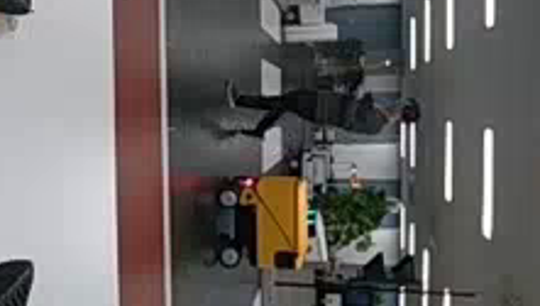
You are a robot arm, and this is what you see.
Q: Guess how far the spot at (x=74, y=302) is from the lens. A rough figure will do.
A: 51 cm
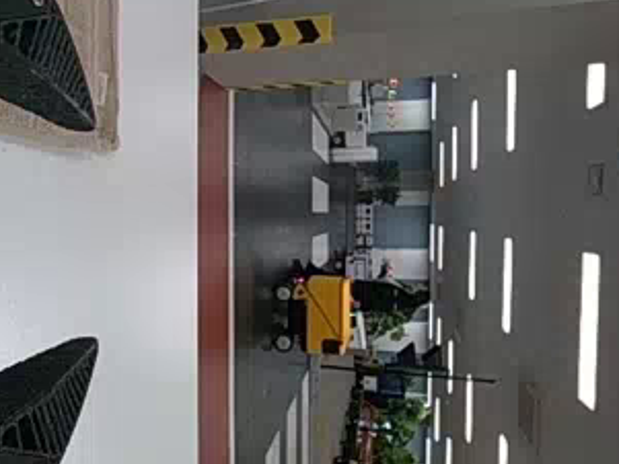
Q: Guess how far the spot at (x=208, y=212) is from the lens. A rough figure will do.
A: 275 cm
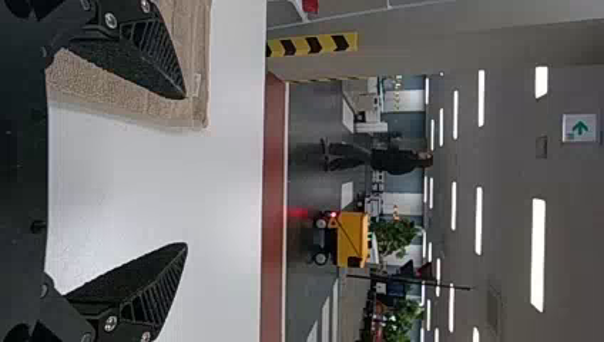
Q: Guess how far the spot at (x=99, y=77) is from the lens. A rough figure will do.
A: 25 cm
